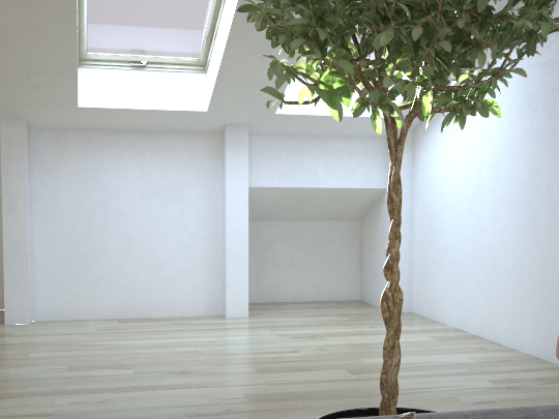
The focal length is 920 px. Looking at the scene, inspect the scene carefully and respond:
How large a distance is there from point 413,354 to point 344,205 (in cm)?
291

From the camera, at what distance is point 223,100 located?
307 inches

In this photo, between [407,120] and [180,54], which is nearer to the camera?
[407,120]

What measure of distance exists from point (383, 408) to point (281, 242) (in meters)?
7.09

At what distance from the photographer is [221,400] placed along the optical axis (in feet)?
16.5

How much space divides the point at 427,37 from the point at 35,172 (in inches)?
255

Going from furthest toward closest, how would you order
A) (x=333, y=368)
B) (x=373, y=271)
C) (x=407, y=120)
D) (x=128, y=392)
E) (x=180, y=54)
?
1. (x=373, y=271)
2. (x=180, y=54)
3. (x=333, y=368)
4. (x=128, y=392)
5. (x=407, y=120)

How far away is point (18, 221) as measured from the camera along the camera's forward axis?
25.9ft

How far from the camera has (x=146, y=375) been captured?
226 inches

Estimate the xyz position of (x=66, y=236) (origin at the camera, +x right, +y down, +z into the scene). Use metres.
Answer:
(-1.82, 0.24, 8.13)

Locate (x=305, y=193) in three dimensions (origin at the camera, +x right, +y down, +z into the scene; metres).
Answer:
(0.25, -0.14, 8.71)

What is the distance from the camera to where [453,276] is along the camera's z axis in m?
7.66

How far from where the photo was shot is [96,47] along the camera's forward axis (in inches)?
300

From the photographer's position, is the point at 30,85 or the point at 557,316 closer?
the point at 557,316

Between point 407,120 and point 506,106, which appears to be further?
point 506,106

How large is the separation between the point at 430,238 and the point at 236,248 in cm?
174

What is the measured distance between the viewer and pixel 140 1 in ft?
23.1

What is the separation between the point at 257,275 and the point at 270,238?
401mm

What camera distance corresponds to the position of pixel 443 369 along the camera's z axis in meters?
5.83

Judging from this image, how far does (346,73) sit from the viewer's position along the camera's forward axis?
6.95 feet

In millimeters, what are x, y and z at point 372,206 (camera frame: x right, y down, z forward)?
(929, -30, 9172)

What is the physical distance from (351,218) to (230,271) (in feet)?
5.80

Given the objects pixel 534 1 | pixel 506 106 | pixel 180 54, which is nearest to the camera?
pixel 534 1
